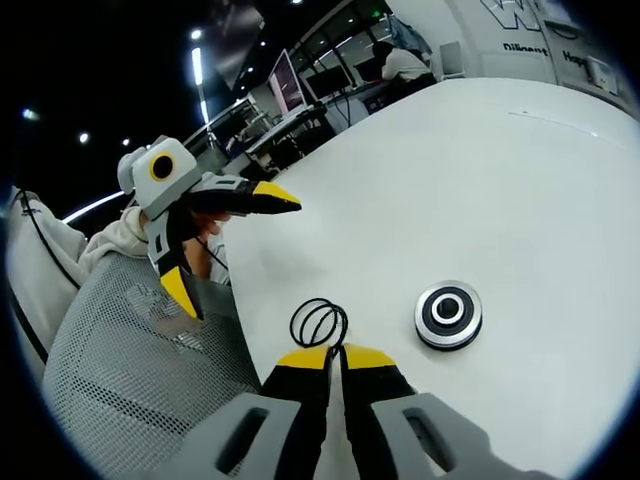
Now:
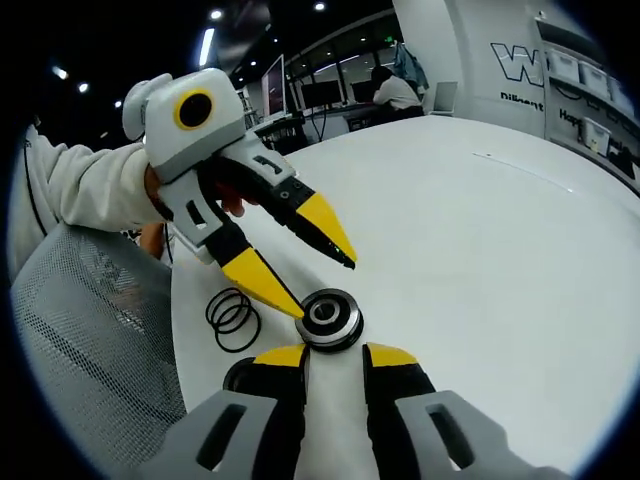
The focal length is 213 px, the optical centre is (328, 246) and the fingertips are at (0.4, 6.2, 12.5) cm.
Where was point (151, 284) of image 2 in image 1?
[210, 306]
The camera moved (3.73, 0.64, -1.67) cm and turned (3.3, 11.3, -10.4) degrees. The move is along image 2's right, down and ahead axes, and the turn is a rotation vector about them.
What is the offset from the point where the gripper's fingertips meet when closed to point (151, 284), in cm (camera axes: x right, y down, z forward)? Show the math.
Match in image 1: (210, 306)
Lens distortion: too large to triangulate
Depth by eye ≈ 20.9 cm
Right of the camera ≈ -23.7 cm
Down from the camera ≈ 5.1 cm
Offset = (right, down, depth) - fingertips = (-23.7, 5.1, 20.9) - (0.4, 6.2, 12.5) = (-24.1, -1.1, 8.4) cm
Between the fingers? no
